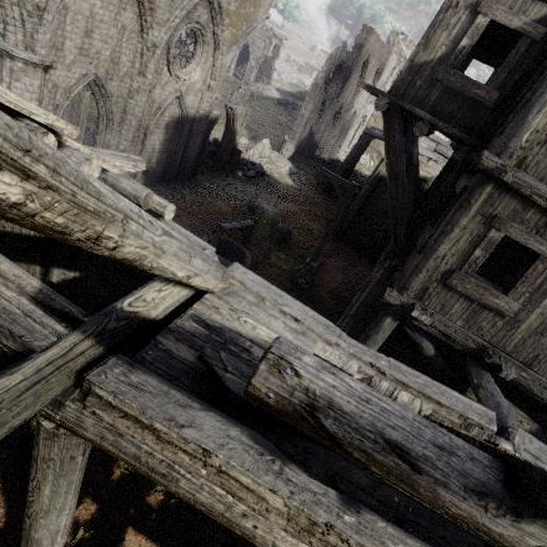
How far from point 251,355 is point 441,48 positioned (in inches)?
297

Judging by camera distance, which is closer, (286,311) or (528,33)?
(286,311)

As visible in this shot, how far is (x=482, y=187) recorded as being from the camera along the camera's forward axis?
6517 mm

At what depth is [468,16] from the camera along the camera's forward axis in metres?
7.96

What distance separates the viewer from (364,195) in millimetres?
21416

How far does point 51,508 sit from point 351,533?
3846 mm

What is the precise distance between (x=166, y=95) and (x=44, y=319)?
1510cm

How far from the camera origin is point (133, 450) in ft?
11.7

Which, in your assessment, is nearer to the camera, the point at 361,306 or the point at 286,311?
the point at 286,311

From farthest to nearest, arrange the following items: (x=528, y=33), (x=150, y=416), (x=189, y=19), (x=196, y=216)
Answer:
(x=196, y=216) > (x=189, y=19) > (x=528, y=33) > (x=150, y=416)

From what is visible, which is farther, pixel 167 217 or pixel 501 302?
pixel 501 302

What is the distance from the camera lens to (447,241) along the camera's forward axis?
6929 mm

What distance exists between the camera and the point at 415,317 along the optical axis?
7486mm

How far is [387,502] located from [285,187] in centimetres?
2259

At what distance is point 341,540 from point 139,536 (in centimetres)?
584

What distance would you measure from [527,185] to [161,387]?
6.21 m

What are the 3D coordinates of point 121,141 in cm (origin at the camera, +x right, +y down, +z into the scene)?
(-550, -476, 1618)

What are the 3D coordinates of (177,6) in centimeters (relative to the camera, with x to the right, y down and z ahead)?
(-305, -877, 1480)

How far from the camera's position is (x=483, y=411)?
517cm

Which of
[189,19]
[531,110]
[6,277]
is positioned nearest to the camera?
[6,277]

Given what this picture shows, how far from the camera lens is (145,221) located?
296 centimetres

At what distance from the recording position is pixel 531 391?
23.1ft

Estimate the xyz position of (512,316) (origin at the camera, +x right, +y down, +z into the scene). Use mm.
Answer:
(4400, 802, 6843)
